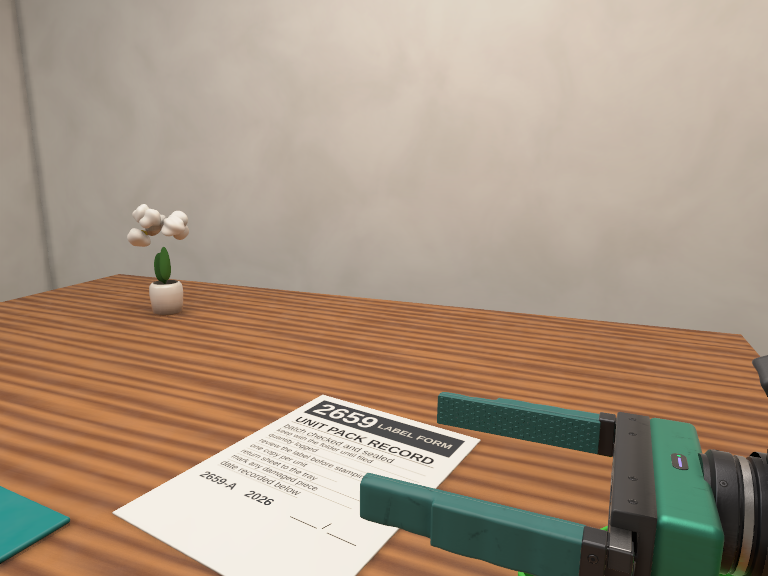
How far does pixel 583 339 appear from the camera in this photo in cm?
130.5

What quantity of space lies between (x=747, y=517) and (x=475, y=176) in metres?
1.681

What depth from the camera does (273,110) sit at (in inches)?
82.00

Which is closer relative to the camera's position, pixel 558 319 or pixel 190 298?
pixel 558 319

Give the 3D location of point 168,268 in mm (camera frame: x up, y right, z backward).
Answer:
(51, -566, -1454)

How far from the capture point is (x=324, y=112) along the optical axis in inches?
79.33

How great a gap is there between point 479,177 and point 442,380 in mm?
1009

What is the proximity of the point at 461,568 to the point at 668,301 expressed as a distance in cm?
146.2

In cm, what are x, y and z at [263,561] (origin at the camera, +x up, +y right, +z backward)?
(-28.3, -12.5, -57.4)

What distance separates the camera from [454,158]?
6.200ft

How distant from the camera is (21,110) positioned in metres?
2.461

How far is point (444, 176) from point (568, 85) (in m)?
0.479

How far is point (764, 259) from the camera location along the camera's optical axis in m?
1.641

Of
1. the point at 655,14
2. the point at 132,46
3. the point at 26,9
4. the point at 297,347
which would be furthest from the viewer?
the point at 26,9

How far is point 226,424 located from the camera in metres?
0.875

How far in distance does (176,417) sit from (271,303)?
72.9 centimetres

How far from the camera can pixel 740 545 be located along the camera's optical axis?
0.910 feet

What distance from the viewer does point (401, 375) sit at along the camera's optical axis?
3.539ft

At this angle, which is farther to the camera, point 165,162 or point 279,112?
point 165,162

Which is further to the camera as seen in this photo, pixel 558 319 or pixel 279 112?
pixel 279 112

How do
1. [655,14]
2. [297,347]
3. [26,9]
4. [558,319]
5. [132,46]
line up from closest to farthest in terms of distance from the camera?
[297,347] → [558,319] → [655,14] → [132,46] → [26,9]

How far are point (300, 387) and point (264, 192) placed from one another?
131.7 centimetres

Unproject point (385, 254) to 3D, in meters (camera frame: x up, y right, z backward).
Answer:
(0.124, 0.006, -2.050)
